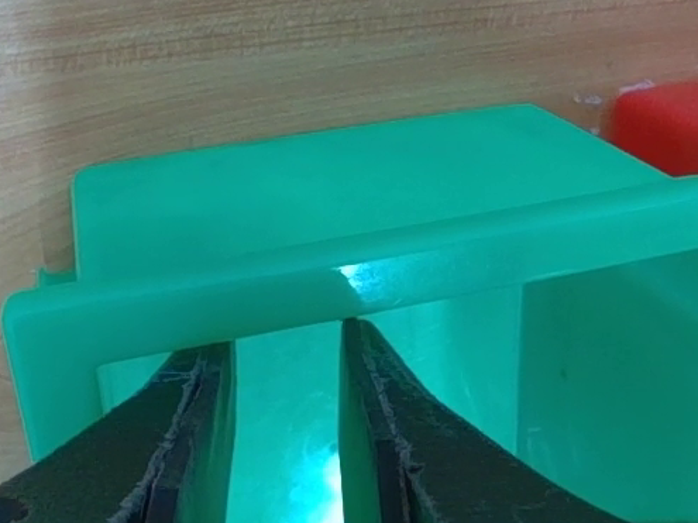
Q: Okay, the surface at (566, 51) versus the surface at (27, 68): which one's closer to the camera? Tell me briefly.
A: The surface at (27, 68) is closer to the camera.
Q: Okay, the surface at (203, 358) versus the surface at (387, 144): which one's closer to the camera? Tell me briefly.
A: The surface at (203, 358) is closer to the camera.
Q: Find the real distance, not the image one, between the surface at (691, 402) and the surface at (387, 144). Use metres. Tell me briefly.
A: Around 0.074 m.
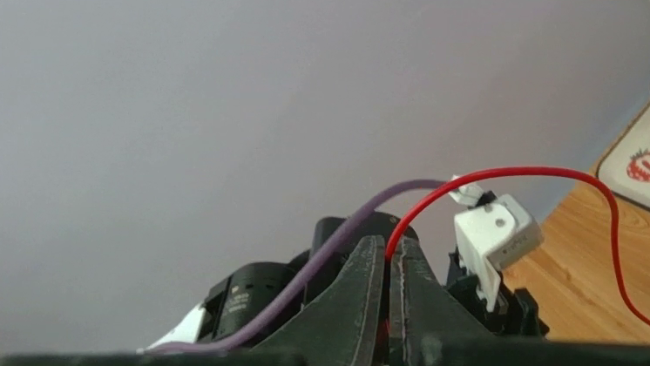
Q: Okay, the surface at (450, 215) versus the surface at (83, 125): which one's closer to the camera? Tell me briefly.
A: The surface at (83, 125) is closer to the camera.
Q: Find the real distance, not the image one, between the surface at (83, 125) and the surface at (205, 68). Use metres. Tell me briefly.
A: Around 0.162 m.
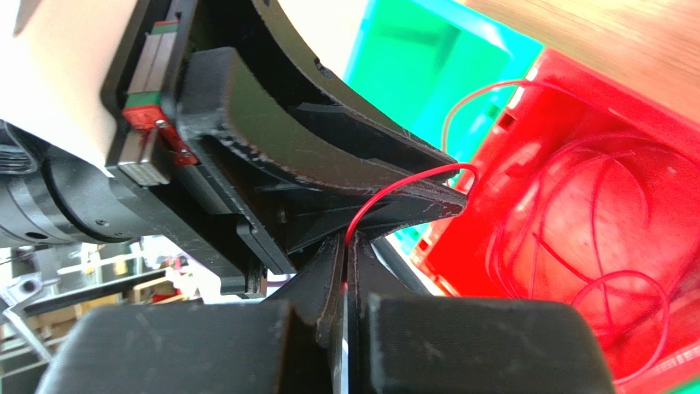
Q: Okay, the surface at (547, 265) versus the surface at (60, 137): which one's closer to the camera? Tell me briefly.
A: The surface at (60, 137) is closer to the camera.
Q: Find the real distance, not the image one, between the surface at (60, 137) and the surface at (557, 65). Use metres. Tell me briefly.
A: Around 0.172 m.
